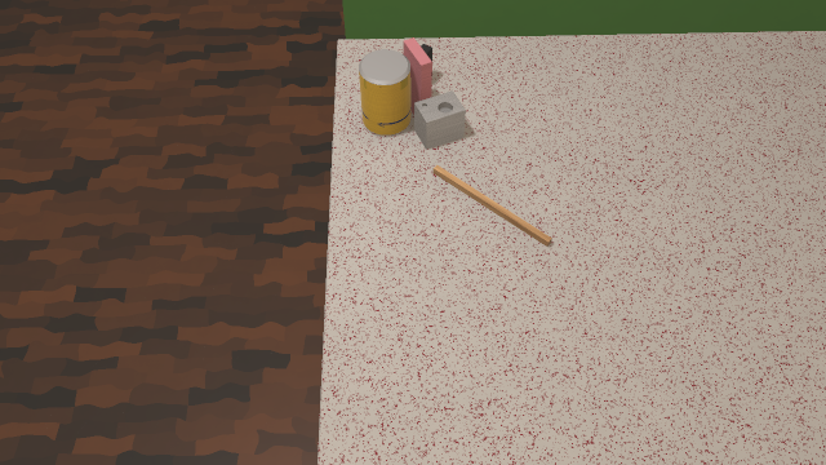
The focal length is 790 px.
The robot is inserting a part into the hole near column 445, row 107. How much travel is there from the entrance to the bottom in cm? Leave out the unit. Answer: 1
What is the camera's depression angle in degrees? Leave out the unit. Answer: 54
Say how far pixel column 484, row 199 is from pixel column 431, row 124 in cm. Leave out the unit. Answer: 14
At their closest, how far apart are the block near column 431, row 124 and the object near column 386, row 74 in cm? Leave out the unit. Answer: 1
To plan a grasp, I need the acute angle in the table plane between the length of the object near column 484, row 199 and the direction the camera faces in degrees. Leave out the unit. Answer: 49
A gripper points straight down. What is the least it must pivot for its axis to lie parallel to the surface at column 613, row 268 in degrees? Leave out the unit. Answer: 90
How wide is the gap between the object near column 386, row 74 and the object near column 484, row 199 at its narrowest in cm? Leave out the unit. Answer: 9
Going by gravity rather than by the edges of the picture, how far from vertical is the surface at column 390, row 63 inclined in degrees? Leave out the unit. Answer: 90
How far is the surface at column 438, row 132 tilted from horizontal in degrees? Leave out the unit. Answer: 90
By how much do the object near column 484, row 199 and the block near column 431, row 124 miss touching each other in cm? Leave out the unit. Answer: 4
